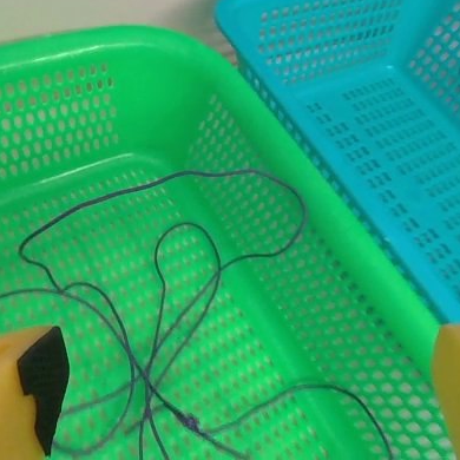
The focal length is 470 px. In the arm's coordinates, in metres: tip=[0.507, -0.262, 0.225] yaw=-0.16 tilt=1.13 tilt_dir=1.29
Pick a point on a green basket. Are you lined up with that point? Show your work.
Green basket: at (335, 212)
Spot straight below the gripper: below the picture
Error right in the picture ≈ 0.073 m
Error up in the picture ≈ 0.108 m
Picture right, in the arm's axes = (cos(yaw), sin(yaw)) = (cos(-0.16), sin(-0.16)) = (0.987, -0.159)
Picture up, in the arm's axes = (-sin(yaw), cos(yaw)) = (0.159, 0.987)
Move = error right * picture right + error up * picture up = 0.073 * (0.987, -0.159) + 0.108 * (0.159, 0.987) = (0.089, 0.095) m
Goal = tip + move = (0.507, -0.262) + (0.089, 0.095) = (0.596, -0.167) m
Length of the move = sqrt(0.089^2 + 0.095^2) = 0.130 m
Lined up (within 0.02 m)? 0.130 >= 0.02, so no
